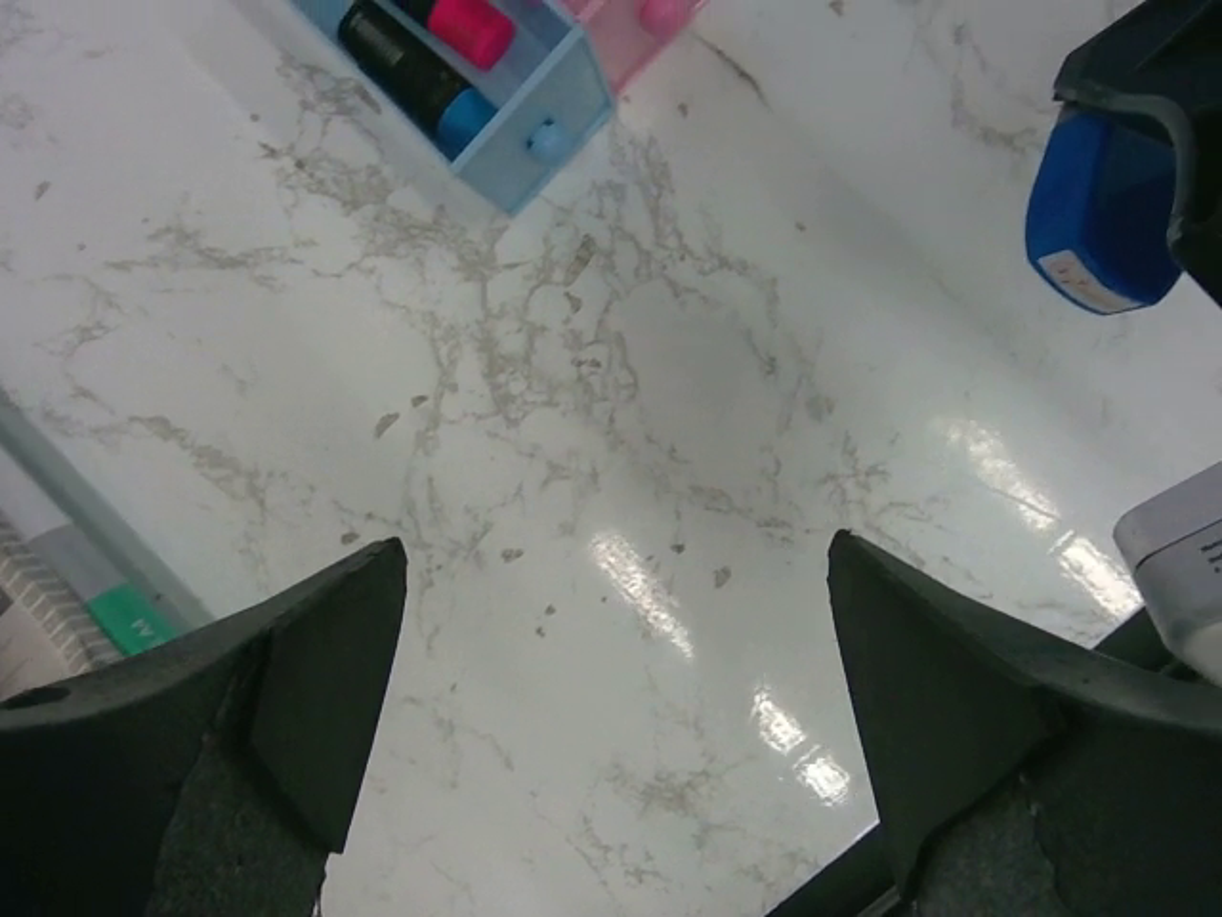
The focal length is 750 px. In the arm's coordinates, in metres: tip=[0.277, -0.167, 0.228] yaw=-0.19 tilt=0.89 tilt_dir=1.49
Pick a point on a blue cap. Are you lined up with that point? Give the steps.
Blue cap: pixel (468, 113)
Going straight down, the gripper lands at: (684, 500)
Gap right in the picture ~ -0.096 m
Gap up in the picture ~ 0.181 m
Picture right, in the arm's axes = (cos(yaw), sin(yaw)) = (cos(-0.19), sin(-0.19)) = (0.982, -0.189)
Picture up, in the arm's axes = (-sin(yaw), cos(yaw)) = (0.189, 0.982)
Move = gap right * picture right + gap up * picture up = -0.096 * (0.982, -0.189) + 0.181 * (0.189, 0.982) = (-0.060, 0.196) m
New position = tip + move = (0.277, -0.167) + (-0.060, 0.196) = (0.217, 0.029) m
Length of the move = sqrt((-0.060)**2 + 0.196**2) = 0.205 m
Lined up (within 0.02 m)? 0.205 >= 0.02, so no
